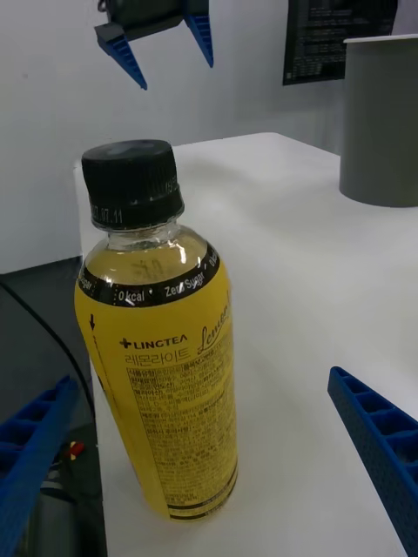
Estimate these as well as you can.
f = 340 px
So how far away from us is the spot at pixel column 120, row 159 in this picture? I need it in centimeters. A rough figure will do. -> 10 centimeters
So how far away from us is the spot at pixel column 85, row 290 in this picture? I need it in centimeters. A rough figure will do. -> 12 centimeters
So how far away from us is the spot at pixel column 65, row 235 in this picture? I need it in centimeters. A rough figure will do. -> 183 centimeters
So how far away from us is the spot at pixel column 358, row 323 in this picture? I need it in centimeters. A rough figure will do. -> 33 centimeters
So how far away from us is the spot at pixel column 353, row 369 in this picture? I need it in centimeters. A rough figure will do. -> 28 centimeters
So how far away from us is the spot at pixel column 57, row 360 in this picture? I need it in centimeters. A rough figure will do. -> 133 centimeters
